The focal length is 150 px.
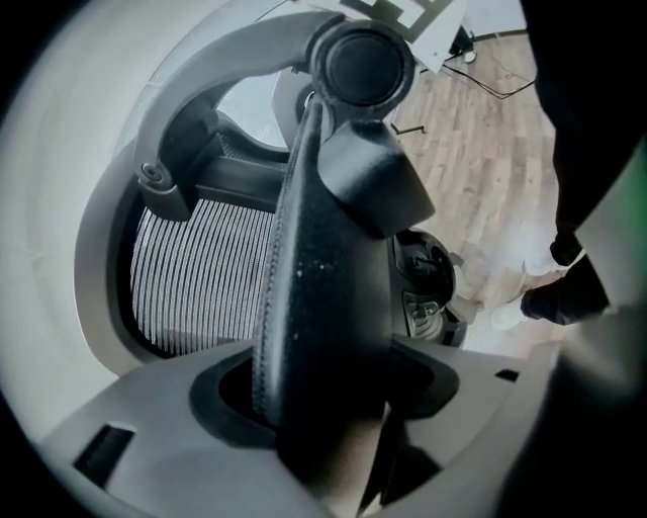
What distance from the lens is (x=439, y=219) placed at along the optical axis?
2.785 feet

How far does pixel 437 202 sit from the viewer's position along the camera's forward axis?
2.858 ft

